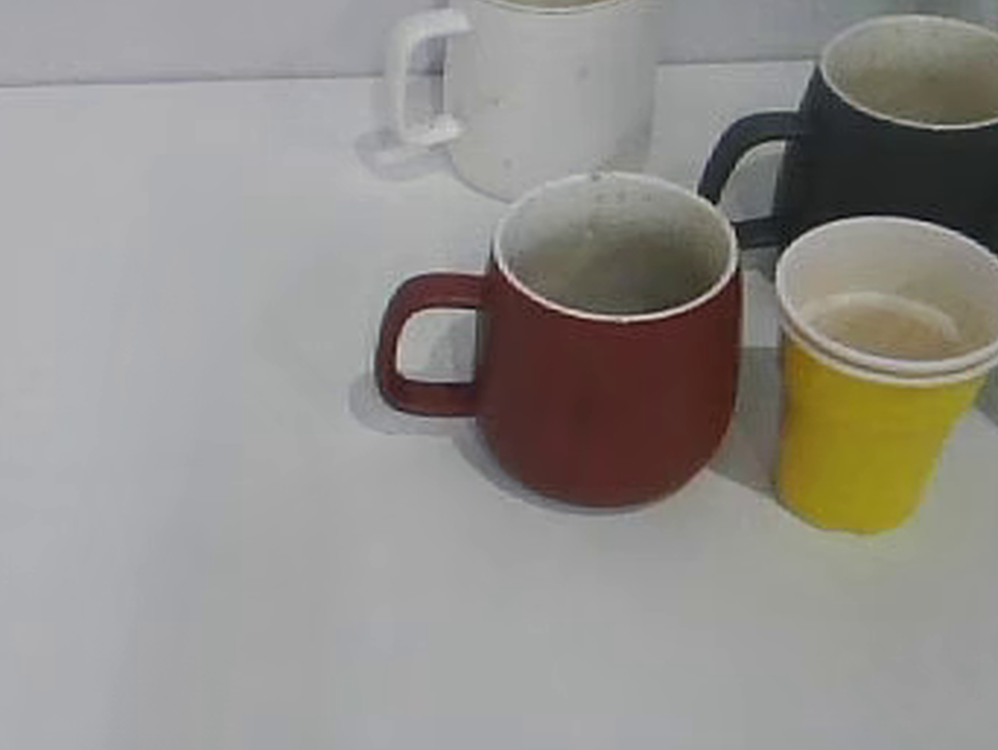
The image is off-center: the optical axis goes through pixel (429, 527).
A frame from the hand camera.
(1) how far is the cup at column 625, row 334 from the camera along each axis (x right, y down, z forward)? give three numbers in cm.
Solution: 5.8, -5.7, 42.6
